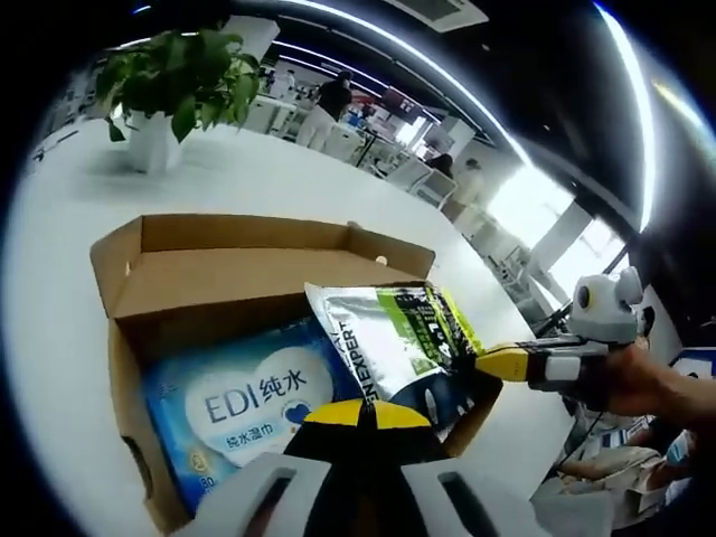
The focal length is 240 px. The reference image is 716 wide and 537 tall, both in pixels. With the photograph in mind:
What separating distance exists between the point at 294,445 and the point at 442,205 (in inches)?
126.59

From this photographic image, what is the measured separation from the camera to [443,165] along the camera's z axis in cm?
262.2

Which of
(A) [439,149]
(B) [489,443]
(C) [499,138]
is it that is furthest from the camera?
(C) [499,138]

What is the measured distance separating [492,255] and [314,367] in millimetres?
4628

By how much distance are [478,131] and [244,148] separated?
5798 millimetres

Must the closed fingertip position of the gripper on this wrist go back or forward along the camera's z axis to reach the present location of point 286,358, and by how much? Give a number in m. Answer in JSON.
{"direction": "forward", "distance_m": 0.033}

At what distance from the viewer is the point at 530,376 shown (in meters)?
0.153

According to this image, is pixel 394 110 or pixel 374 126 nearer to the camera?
pixel 394 110

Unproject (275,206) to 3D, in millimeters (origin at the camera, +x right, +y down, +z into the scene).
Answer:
(-170, -154, 387)

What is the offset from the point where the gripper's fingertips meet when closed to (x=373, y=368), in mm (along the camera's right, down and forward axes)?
(5, -6, 6)

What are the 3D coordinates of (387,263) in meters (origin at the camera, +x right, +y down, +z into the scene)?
(0.025, -0.036, 0.313)

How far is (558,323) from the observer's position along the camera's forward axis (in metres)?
0.782

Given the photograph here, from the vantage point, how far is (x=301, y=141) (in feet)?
6.985

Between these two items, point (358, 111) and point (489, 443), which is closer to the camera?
point (489, 443)

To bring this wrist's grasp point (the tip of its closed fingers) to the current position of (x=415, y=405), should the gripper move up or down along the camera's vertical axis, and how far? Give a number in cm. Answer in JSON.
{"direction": "down", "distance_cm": 2.0}

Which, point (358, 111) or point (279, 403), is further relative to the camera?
point (358, 111)

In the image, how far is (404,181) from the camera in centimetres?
217.3

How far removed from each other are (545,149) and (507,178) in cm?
131.0

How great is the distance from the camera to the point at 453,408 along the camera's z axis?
0.151 meters

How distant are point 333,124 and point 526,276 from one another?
2570 millimetres

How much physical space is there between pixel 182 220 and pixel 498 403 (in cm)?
51.8

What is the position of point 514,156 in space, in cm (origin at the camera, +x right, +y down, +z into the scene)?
(318.3, -295.6, 381.5)

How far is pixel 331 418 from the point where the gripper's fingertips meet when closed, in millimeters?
40

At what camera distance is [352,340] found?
0.446 feet

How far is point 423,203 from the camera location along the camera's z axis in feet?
3.563

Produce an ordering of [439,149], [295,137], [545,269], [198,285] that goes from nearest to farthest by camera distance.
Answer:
1. [198,285]
2. [295,137]
3. [439,149]
4. [545,269]

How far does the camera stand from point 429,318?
18.9cm
